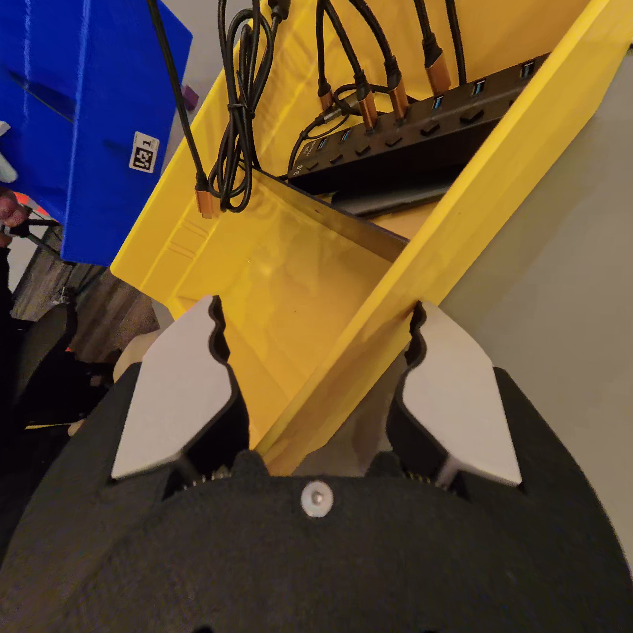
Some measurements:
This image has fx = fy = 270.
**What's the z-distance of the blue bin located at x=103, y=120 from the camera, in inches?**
Its depth is about 10.4 in.

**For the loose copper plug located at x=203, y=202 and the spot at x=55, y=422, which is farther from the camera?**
The spot at x=55, y=422 is the farther one.

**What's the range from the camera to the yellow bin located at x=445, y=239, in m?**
Close to 0.104 m.

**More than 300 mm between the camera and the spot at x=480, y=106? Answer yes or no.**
No.

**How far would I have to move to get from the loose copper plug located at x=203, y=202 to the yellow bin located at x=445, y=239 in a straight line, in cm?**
17.6 cm

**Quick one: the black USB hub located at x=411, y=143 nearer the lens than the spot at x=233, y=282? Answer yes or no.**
Yes.

